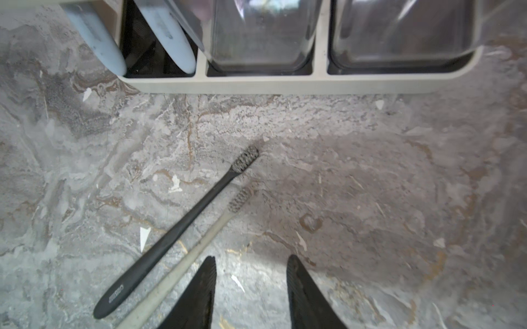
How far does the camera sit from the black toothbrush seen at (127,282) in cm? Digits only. 14.9
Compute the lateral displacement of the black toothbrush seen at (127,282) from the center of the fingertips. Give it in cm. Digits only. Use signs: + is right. -10.3
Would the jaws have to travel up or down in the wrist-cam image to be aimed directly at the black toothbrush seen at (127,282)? down
